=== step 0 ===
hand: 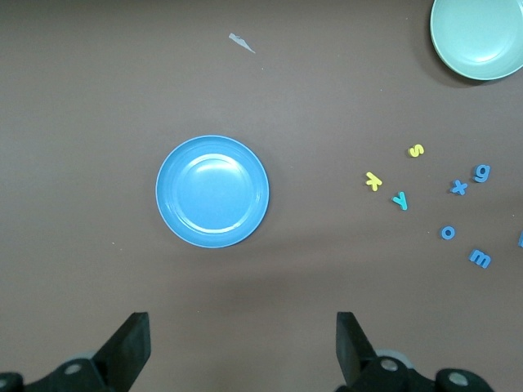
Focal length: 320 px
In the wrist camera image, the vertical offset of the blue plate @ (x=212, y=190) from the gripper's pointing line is 4.2 cm up.
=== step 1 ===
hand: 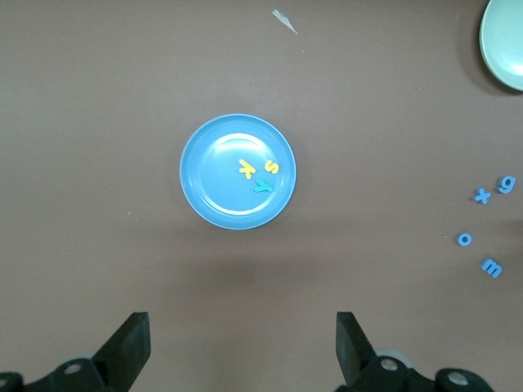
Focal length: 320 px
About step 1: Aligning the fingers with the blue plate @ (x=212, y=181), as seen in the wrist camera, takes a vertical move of 6.0 cm up.
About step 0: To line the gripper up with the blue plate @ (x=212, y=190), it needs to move 8.2 cm to the left.
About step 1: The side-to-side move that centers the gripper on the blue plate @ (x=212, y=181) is 8.0 cm to the left.
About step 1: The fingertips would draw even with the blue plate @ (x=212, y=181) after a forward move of 39.7 cm.
